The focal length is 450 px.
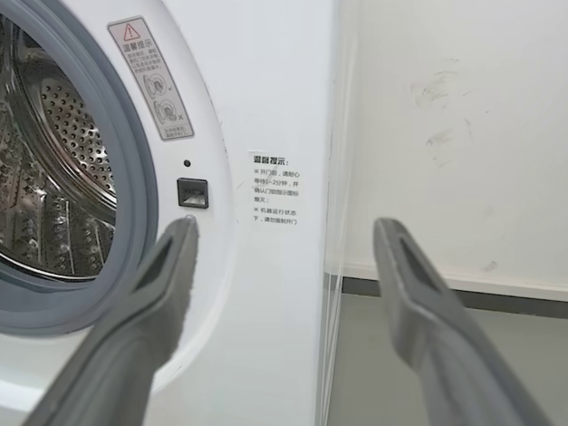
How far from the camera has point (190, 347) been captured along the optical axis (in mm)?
377

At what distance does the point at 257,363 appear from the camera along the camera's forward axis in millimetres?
363

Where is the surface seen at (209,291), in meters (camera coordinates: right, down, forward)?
(-0.060, 0.063, 0.359)

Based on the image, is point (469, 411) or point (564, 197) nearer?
point (469, 411)

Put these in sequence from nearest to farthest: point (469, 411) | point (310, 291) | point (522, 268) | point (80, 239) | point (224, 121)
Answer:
point (469, 411) < point (224, 121) < point (310, 291) < point (80, 239) < point (522, 268)

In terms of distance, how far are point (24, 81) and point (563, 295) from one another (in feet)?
3.650

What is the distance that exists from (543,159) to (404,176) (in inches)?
10.11

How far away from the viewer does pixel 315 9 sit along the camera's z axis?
24.4 cm

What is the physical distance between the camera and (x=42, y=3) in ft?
0.953

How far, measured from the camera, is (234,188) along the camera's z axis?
0.300 metres

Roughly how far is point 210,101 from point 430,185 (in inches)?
28.17

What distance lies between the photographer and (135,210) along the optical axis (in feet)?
1.132

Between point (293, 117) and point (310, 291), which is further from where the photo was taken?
point (310, 291)

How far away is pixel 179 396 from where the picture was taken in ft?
1.301

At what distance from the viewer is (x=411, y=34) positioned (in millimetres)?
808

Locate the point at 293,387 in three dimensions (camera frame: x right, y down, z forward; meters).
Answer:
(0.007, 0.143, 0.367)

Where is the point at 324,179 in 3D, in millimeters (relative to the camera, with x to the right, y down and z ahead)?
(26, -22, 287)

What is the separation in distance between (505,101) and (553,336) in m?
0.491

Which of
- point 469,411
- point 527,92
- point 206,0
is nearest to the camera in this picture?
point 469,411

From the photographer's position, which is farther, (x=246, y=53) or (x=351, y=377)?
(x=351, y=377)

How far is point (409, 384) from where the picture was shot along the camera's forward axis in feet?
2.629

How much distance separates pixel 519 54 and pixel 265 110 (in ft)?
2.288

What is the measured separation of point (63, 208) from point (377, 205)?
610mm
